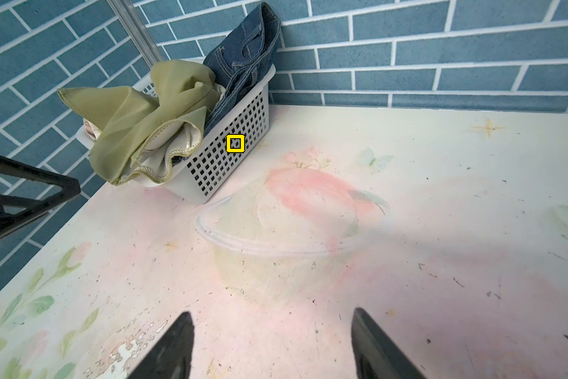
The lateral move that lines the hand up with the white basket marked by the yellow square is 4.8 cm left.
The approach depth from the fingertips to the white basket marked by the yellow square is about 31.0 cm.
